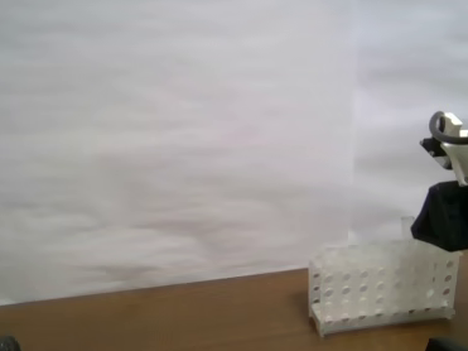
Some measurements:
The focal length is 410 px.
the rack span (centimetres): 19
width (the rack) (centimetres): 11
